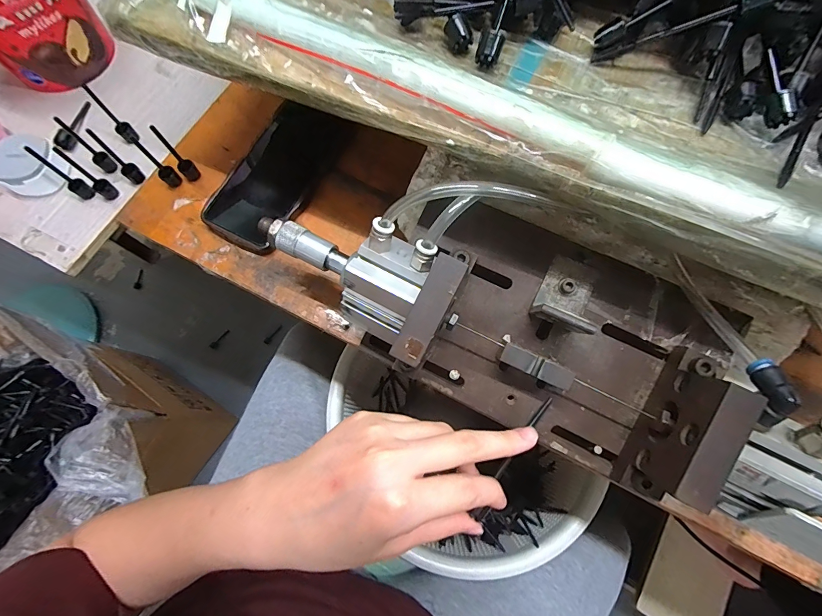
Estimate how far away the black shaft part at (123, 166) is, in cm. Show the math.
Edges: (85, 131), (143, 182)
Physical size ≈ 7.3 cm
Size in pixels = √((143 − 85)² + (182 − 131)²) = 77 px
Focal length ≈ 370 px
Distance from the camera = focal length × physical size ÷ size in pixels = 370 × 7.3 ÷ 77 = 35.1 cm
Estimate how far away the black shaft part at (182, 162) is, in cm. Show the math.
Edges: (149, 126), (200, 178)
Physical size ≈ 6.7 cm
Size in pixels = √((200 − 149)² + (178 − 126)²) = 73 px
Distance from the camera = focal length × physical size ÷ size in pixels = 370 × 6.7 ÷ 73 = 34.0 cm
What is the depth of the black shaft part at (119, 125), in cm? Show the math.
Edges: (81, 86), (138, 143)
Physical size ≈ 7.9 cm
Size in pixels = √((138 − 81)² + (143 − 86)²) = 81 px
Distance from the camera = focal length × physical size ÷ size in pixels = 370 × 7.9 ÷ 81 = 36.1 cm
